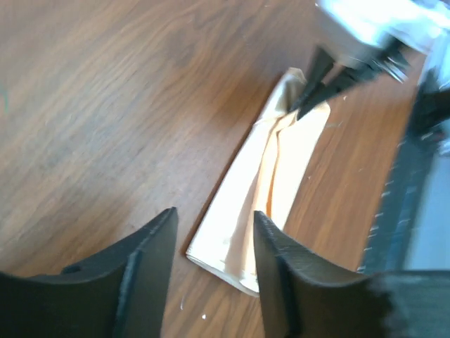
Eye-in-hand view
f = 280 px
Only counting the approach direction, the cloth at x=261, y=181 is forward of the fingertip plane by 11 centimetres.
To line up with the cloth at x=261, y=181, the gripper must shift right.
